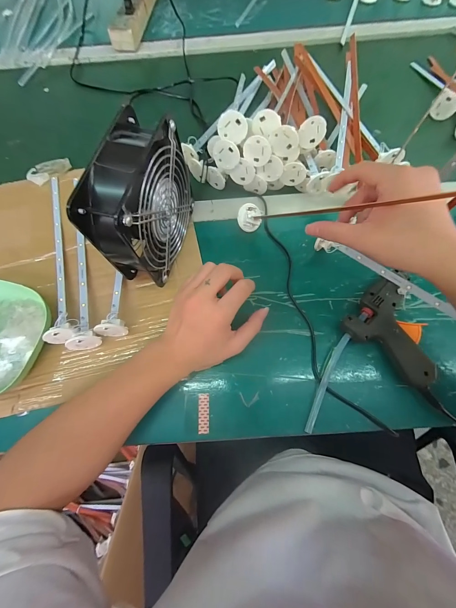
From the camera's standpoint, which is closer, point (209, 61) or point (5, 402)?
point (5, 402)

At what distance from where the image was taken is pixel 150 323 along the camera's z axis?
35.0cm

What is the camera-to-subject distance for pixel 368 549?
291mm

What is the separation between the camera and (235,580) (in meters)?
0.26

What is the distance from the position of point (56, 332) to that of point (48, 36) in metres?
0.76

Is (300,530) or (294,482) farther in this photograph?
(294,482)

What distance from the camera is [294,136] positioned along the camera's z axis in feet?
1.12

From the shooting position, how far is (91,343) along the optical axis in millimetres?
325

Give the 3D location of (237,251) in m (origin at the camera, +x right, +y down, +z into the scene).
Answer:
(0.014, -0.076, 0.383)

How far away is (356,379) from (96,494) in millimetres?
1050

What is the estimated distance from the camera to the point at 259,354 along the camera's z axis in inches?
13.19

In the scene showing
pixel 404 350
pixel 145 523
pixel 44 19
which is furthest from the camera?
pixel 44 19

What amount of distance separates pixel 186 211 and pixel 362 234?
0.23 meters

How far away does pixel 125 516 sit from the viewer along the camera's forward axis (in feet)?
1.97

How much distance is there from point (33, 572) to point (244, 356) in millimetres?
259

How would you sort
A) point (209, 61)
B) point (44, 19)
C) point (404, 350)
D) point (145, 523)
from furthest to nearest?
point (44, 19) → point (209, 61) → point (145, 523) → point (404, 350)

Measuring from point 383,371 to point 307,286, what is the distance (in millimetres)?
139

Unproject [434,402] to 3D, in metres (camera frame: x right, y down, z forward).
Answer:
(0.233, 0.111, 0.296)

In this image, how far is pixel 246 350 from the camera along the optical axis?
33.9 cm

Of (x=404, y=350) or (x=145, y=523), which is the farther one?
(x=145, y=523)

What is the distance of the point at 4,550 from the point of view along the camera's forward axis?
0.21m

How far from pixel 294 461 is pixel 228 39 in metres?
0.86

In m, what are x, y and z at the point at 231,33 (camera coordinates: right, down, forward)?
(0.008, -0.608, 0.589)
